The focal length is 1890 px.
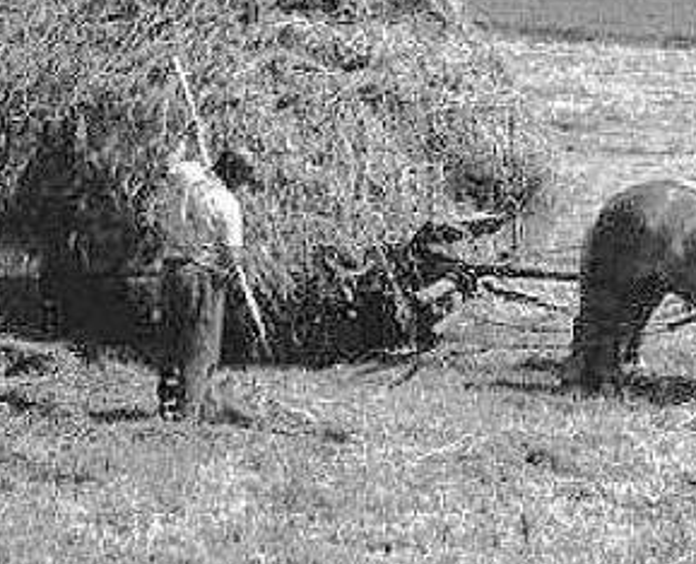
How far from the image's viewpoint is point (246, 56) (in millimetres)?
13216

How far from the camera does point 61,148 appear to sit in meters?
13.6

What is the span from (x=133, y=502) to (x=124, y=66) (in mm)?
4141

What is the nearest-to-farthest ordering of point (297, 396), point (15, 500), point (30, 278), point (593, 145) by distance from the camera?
point (15, 500) → point (297, 396) → point (30, 278) → point (593, 145)

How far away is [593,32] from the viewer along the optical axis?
167 feet

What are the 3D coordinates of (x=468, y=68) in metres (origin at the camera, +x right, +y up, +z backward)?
(0.88, 1.56, -13.78)

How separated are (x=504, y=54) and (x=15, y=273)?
4.77m

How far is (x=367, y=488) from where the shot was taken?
34.4 feet

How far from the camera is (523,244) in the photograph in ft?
47.3

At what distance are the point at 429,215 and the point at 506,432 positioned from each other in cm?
212

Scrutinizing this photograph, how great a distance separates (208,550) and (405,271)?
4213 mm

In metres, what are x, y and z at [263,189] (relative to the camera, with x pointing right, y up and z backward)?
(-0.57, 0.63, -12.76)

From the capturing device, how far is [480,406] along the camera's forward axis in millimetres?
12334

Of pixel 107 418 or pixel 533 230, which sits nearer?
pixel 107 418

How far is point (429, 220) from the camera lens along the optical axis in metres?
13.1

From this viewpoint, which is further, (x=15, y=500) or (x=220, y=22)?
(x=220, y=22)

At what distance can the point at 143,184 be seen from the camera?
13052mm

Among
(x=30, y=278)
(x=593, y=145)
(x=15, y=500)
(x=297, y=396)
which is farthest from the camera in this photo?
(x=593, y=145)

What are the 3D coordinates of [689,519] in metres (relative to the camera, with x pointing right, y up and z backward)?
(1.80, -1.25, -9.93)

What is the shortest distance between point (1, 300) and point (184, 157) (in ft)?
12.7

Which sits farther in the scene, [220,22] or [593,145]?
[593,145]

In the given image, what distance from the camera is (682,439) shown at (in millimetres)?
11457

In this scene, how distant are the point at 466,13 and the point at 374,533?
5.90 metres
